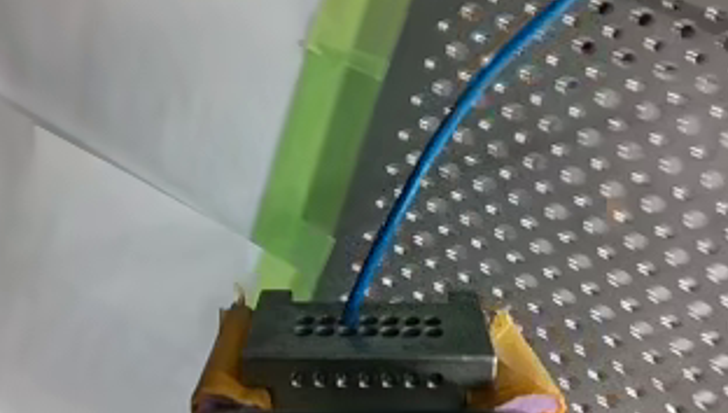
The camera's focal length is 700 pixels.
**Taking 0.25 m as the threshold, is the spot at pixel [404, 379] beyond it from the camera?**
no

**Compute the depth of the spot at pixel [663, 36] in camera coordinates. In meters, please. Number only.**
0.336

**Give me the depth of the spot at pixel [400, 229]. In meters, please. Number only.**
0.392

